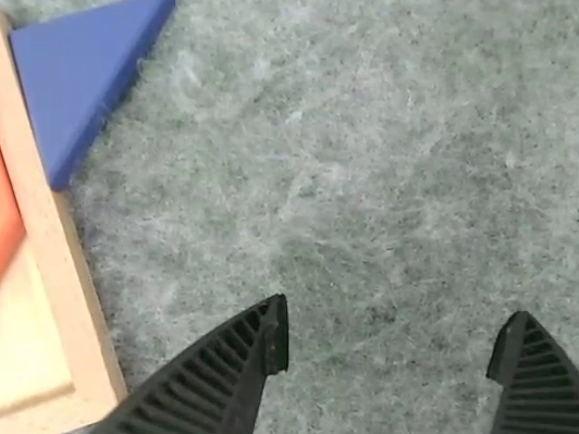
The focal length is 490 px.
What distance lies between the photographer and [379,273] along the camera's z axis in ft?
0.51

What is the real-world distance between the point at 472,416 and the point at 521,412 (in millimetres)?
66

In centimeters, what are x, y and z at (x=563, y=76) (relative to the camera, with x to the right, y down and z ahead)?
(9.0, -4.6, 16.2)

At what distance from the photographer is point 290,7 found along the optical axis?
162mm

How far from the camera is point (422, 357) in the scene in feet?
0.50

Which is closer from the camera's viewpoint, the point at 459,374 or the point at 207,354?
the point at 207,354

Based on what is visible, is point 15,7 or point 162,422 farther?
point 15,7

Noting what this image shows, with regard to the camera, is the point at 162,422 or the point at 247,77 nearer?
the point at 162,422

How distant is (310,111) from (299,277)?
5.3 cm

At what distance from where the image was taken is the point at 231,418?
0.09 m

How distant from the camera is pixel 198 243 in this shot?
15.4cm

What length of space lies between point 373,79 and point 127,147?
0.265ft

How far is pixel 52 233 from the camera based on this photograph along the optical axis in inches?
5.71

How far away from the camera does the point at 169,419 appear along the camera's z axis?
0.09m

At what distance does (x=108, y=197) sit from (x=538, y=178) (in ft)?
0.45

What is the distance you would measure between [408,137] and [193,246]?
77 millimetres

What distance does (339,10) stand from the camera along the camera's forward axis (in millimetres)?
162

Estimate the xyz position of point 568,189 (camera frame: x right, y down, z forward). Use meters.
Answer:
(0.091, -0.009, 0.159)

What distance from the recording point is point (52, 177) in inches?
5.73

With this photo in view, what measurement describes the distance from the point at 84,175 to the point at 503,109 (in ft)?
0.44

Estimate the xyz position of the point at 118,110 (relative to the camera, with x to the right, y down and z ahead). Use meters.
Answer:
(-0.053, -0.033, 0.157)
